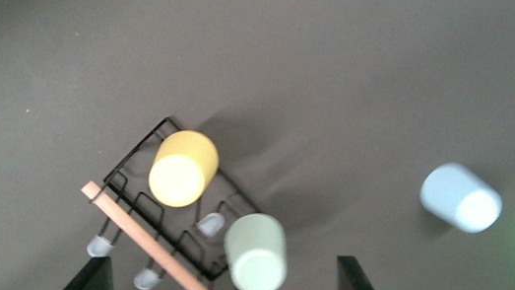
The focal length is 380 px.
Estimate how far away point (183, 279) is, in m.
0.391
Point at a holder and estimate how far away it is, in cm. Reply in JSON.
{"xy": [136, 157], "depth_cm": 54.1}
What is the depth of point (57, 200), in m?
0.550
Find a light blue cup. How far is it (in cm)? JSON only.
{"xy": [460, 198], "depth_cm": 49.7}
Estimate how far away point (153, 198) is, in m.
0.555
